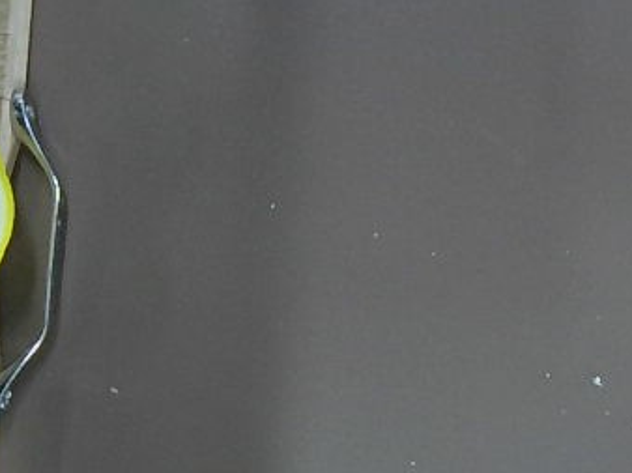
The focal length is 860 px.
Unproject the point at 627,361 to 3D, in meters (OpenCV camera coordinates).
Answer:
(0.115, 0.046, 0.314)

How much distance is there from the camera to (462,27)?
0.315 m

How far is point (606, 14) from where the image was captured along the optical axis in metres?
0.312

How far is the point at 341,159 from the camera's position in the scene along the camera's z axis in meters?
0.319

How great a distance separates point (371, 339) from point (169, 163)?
0.099 meters

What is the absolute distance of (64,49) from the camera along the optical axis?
0.323 meters

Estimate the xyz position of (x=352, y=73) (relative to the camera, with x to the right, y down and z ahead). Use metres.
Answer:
(0.014, -0.060, 0.318)

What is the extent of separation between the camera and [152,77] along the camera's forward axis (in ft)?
1.056

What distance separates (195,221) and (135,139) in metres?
0.037

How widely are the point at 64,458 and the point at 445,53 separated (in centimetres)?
20.5

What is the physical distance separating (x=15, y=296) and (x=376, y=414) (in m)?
0.139

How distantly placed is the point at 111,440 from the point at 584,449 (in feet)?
0.573

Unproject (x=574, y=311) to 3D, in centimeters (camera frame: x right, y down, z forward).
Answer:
(9.6, 2.8, 31.5)

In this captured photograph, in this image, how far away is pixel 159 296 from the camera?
0.323m

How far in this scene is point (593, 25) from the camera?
312 mm

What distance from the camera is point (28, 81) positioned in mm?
324

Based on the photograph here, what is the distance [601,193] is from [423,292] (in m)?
0.075

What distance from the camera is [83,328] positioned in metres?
0.324
